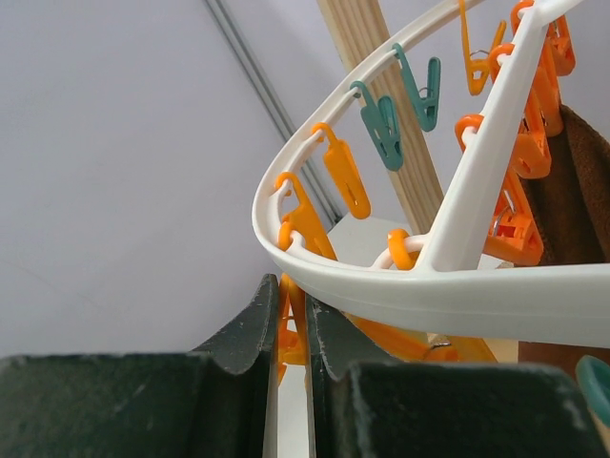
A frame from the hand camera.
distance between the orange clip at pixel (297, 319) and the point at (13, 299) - 72.2 cm
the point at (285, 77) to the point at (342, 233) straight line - 37.8 cm
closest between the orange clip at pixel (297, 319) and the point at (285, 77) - the orange clip at pixel (297, 319)
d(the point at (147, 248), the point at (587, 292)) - 78.4 cm
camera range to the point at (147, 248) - 76.3 cm
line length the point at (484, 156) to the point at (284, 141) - 79.7 cm
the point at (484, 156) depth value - 13.6 cm
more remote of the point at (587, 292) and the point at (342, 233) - the point at (342, 233)
